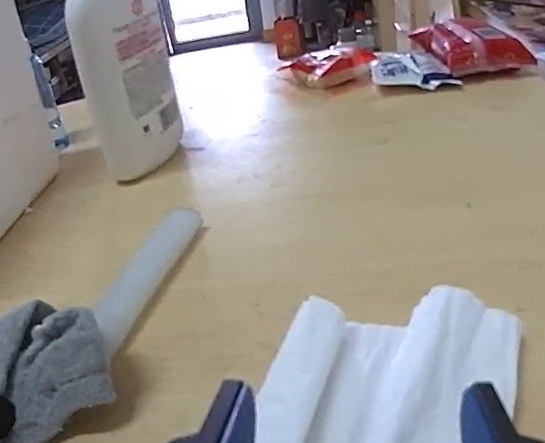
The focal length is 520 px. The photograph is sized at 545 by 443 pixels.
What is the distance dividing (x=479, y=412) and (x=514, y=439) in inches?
0.51

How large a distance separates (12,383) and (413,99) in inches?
13.49

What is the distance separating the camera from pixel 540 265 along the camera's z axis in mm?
210

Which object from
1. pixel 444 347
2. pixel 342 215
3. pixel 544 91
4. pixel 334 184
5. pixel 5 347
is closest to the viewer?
pixel 444 347

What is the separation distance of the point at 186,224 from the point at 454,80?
26.6cm

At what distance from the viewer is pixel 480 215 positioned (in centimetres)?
24.9

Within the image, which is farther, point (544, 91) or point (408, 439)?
point (544, 91)

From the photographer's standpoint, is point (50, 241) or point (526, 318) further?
point (50, 241)

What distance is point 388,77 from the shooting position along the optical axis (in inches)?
16.51

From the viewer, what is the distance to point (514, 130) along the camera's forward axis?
0.33 meters

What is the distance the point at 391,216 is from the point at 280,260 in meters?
0.06

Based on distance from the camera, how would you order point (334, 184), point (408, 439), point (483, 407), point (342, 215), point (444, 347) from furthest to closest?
point (334, 184)
point (342, 215)
point (444, 347)
point (408, 439)
point (483, 407)

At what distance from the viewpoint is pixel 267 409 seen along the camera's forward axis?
0.547 ft

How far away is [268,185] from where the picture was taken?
310 millimetres

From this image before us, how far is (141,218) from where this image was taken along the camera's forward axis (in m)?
0.30

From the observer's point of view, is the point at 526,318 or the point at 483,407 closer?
the point at 483,407

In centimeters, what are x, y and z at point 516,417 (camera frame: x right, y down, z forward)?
(8.1, 6.6, 15.0)

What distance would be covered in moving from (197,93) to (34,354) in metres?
0.34

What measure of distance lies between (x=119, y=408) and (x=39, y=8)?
3770mm

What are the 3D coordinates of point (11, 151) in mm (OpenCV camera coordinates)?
(-187, -51, 330)

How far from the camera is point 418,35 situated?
48.7 centimetres

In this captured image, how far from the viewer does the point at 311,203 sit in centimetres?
28.4

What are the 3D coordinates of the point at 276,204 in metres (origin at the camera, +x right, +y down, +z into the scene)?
(0.002, -0.009, 0.290)
